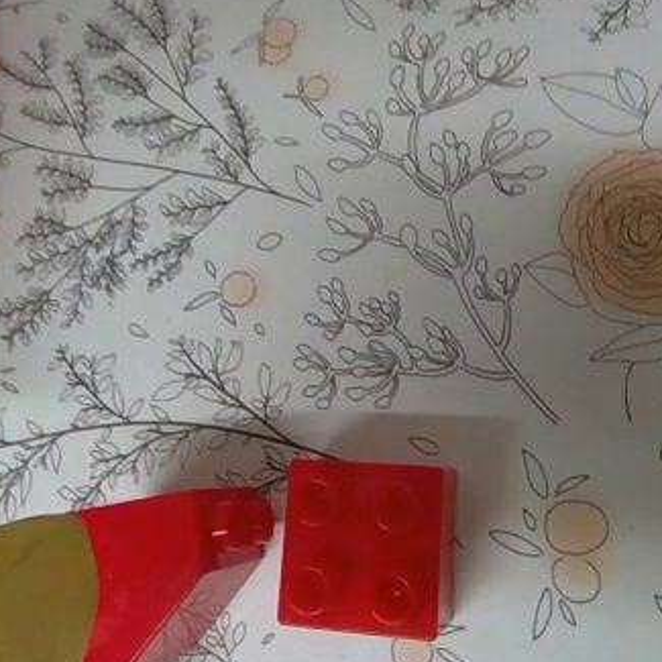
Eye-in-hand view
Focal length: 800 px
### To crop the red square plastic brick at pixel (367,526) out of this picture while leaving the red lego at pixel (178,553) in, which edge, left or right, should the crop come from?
right

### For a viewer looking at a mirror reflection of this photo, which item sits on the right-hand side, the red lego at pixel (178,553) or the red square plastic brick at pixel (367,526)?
the red lego

